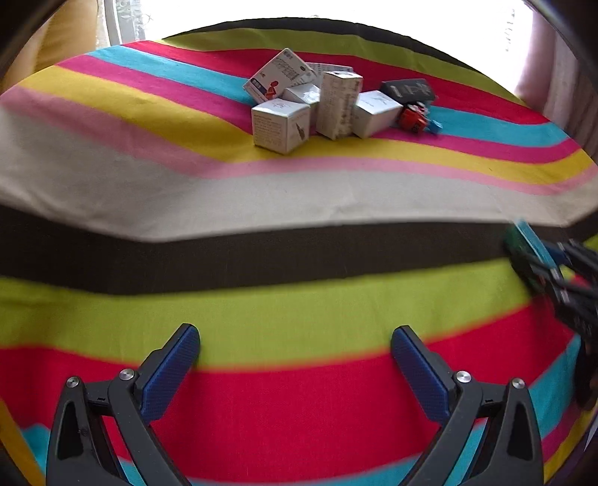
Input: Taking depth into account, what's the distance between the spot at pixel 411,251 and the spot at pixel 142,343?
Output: About 171mm
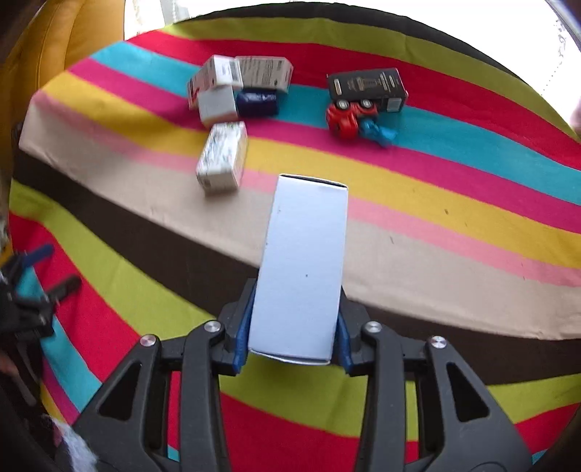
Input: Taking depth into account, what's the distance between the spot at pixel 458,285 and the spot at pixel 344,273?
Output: About 84mm
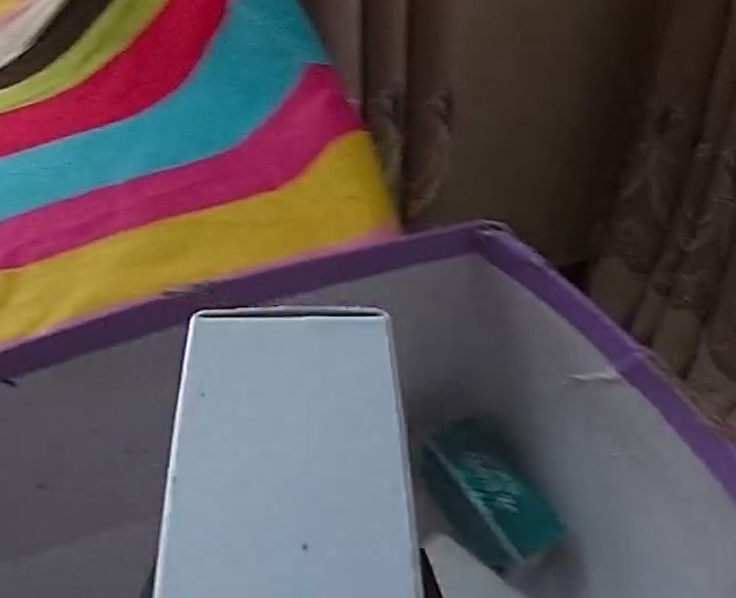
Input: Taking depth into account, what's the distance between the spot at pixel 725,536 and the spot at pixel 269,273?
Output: About 168mm
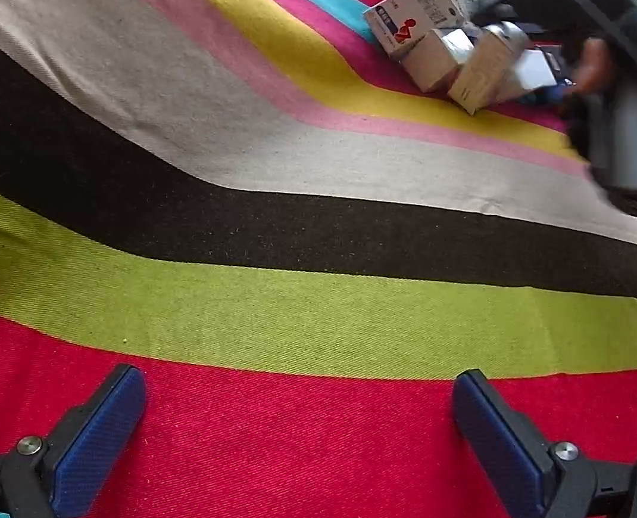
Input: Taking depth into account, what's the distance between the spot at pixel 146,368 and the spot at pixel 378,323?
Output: About 80mm
